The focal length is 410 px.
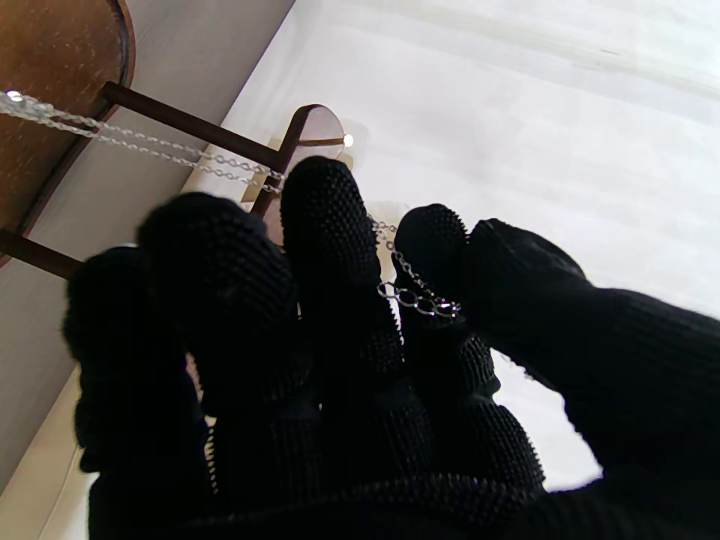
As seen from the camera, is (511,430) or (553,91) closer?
(511,430)

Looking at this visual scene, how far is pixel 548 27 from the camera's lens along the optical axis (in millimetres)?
578

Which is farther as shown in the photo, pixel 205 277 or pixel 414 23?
pixel 414 23

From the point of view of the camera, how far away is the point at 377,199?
501mm

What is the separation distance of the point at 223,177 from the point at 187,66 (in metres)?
0.123

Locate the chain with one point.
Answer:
(129, 138)

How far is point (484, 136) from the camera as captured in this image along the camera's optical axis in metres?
0.529

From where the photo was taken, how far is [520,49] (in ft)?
1.864

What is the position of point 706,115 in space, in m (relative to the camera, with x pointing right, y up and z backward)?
(0.461, 0.206, -0.539)

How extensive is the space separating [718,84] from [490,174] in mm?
355

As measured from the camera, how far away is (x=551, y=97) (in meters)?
0.546

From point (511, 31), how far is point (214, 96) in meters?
0.419

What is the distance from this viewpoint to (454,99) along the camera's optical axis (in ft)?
1.787

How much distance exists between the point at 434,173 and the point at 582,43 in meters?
0.301

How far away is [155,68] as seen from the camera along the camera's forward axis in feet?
1.229

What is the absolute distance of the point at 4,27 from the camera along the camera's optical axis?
0.222m

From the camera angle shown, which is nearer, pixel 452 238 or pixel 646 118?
pixel 452 238

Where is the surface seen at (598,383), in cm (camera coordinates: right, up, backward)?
(3.6, -1.7, -6.2)
